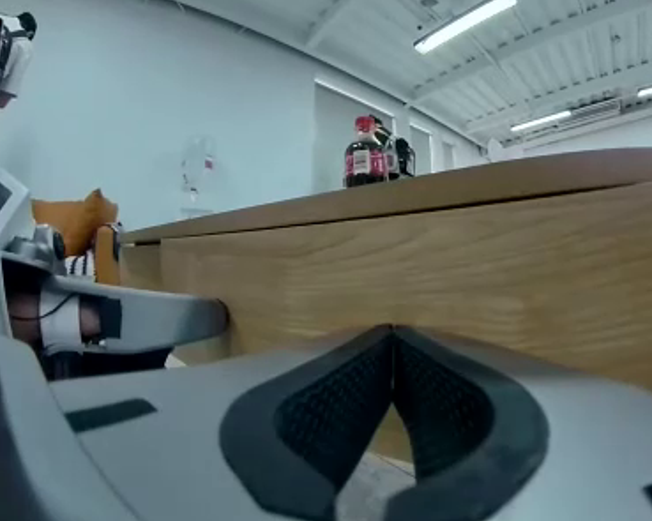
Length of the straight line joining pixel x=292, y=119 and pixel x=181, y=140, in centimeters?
A straight line from pixel x=292, y=119 to pixel x=181, y=140 would be 115.6 centimeters long.
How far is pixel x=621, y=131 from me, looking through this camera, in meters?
The z-distance from the camera to pixel x=621, y=131 is 2.553 meters.
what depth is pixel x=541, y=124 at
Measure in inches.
The estimated depth of pixel x=541, y=124 from the camera is 132.6 inches.
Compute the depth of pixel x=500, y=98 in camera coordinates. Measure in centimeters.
Pixel x=500, y=98 is at a depth of 329.8 centimeters.
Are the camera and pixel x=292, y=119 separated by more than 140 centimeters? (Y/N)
Y.
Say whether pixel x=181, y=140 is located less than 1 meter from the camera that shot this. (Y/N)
N.
